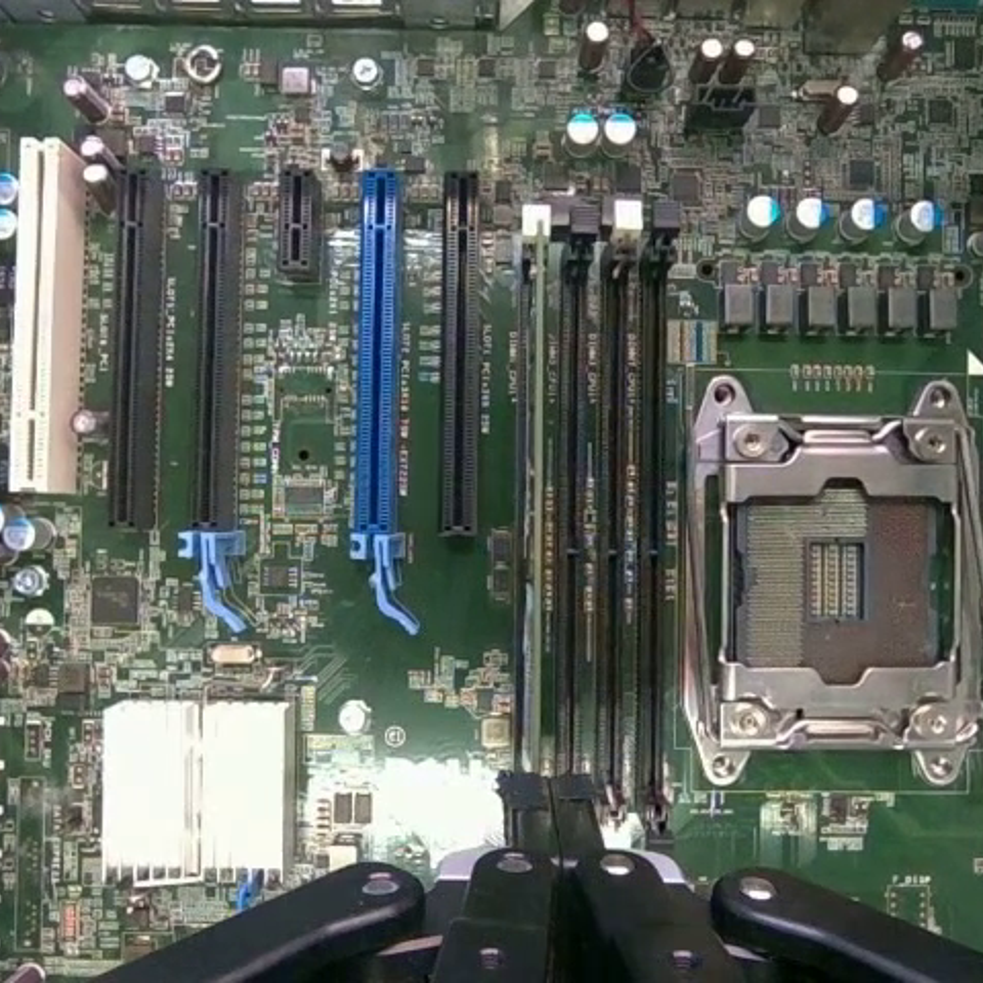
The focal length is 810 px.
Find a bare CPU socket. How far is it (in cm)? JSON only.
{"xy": [834, 586], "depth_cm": 20.3}
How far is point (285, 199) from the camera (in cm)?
19.8
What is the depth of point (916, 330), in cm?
20.6
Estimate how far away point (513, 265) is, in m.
0.207
